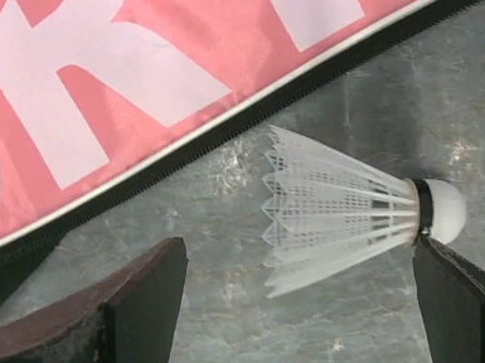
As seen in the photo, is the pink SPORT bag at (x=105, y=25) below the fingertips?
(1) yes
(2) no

2

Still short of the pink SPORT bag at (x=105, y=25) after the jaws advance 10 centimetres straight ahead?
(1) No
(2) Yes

1

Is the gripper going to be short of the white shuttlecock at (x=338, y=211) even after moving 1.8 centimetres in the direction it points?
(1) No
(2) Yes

2

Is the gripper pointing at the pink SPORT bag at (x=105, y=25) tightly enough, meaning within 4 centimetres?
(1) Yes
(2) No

2

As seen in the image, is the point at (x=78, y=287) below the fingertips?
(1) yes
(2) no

1

